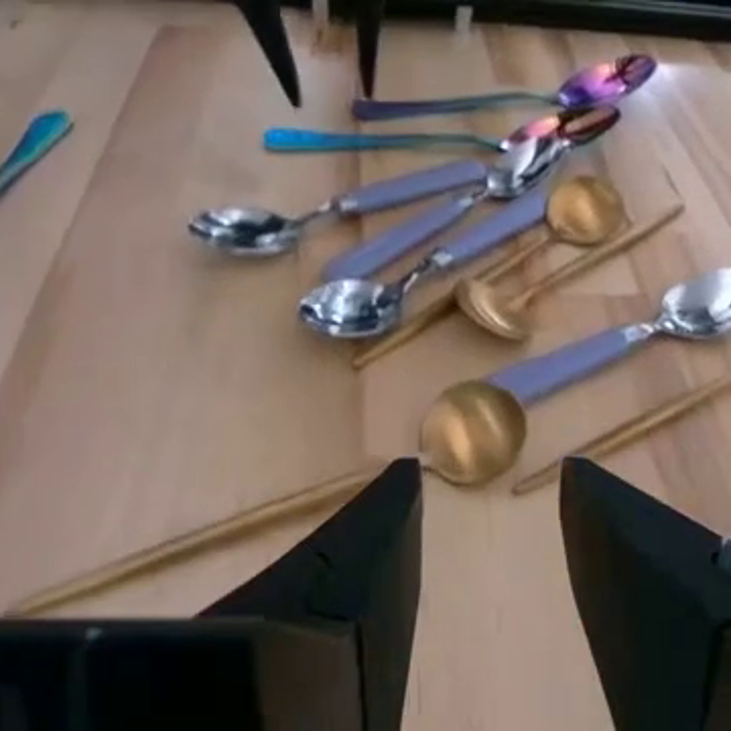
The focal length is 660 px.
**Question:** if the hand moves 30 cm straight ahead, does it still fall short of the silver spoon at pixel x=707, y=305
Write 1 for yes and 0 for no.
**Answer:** 0

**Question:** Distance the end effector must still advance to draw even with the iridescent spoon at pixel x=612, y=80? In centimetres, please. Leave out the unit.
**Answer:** 35.3

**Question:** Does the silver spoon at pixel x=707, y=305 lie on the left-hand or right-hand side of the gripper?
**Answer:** right

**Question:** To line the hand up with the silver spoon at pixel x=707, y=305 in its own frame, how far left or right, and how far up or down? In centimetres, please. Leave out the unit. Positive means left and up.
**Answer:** (-11.1, -2.2)

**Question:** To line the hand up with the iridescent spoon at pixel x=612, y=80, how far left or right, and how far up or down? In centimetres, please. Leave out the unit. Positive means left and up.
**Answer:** (-9.7, 8.1)

